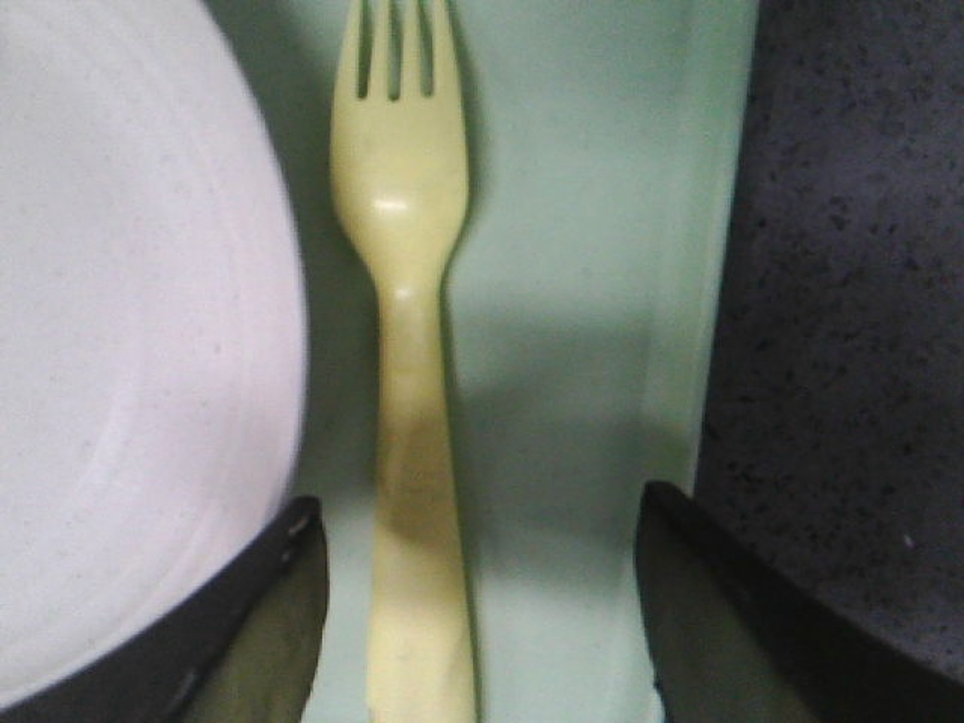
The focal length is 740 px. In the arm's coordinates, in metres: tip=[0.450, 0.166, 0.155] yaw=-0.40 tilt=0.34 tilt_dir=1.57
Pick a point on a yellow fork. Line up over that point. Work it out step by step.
Yellow fork: pixel (399, 164)
Where the gripper would land: (517, 495)
Gap right in the image ≈ -0.020 m
Gap up in the image ≈ 0.064 m
Image right, in the arm's axes = (cos(yaw), sin(yaw)) = (cos(-0.40), sin(-0.40)) = (0.921, -0.389)
Image up, in the arm's axes = (-sin(yaw), cos(yaw)) = (0.389, 0.921)
Move = gap right · image right + gap up · image up = -0.020 · (0.921, -0.389) + 0.064 · (0.389, 0.921) = (0.006, 0.067) m
New position = tip + move = (0.450, 0.166) + (0.006, 0.067) = (0.456, 0.233) m
Distance to move = √(0.006² + 0.067²) = 0.067 m
Already lined up (within 0.02 m)? 0.067 ≥ 0.02, so no
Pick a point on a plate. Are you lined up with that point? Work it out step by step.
Plate: pixel (152, 302)
Where the gripper would land: (517, 495)
Gap right in the image ≈ -0.070 m
Gap up in the image ≈ 0.041 m
Image right, in the arm's axes = (cos(yaw), sin(yaw)) = (cos(-0.40), sin(-0.40)) = (0.921, -0.389)
Image up, in the arm's axes = (-sin(yaw), cos(yaw)) = (0.389, 0.921)
Move = gap right · image right + gap up · image up = -0.070 · (0.921, -0.389) + 0.041 · (0.389, 0.921) = (-0.049, 0.065) m
New position = tip + move = (0.450, 0.166) + (-0.049, 0.065) = (0.401, 0.231) m
Distance to move = √((-0.049)² + 0.065²) = 0.081 m
Lined up (within 0.02 m)? 0.081 ≥ 0.02, so no
